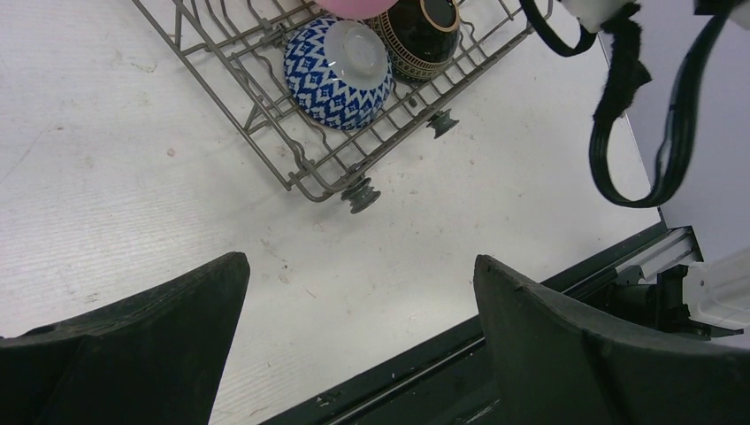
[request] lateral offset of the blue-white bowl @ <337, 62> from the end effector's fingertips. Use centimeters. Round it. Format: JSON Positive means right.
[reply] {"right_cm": -3}
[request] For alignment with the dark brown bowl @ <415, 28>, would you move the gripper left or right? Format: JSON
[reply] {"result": "right"}
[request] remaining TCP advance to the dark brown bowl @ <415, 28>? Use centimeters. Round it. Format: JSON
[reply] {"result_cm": 33}
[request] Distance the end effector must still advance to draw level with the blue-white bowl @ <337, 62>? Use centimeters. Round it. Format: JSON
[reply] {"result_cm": 25}
